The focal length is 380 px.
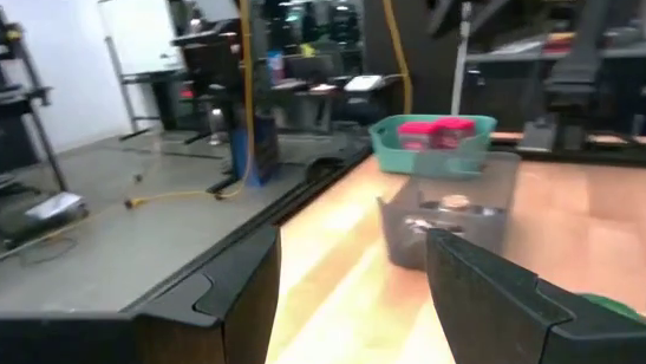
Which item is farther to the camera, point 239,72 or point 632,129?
point 239,72

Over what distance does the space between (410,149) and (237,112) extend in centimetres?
241.7

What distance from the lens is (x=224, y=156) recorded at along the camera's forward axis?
4053mm

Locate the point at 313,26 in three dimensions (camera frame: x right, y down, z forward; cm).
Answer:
(-9.0, -141.7, 348.2)

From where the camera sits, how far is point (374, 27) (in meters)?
2.967

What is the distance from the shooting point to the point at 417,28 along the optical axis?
2813 millimetres

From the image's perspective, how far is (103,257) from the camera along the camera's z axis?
2.362 m

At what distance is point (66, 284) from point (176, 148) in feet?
7.958

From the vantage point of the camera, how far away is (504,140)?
82.9 cm

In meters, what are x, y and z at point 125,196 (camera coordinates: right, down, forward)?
(-1.693, 0.127, 3.208)

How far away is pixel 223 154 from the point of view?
13.395 feet

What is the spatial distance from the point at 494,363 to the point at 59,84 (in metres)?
4.970

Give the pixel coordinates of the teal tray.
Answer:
[418,156]

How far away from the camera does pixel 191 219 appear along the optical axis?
2.729m

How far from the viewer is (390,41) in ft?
9.681

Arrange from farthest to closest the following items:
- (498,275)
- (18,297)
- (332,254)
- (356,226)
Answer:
(18,297)
(356,226)
(332,254)
(498,275)

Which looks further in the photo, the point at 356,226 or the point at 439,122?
the point at 439,122

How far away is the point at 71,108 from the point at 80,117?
0.141 metres
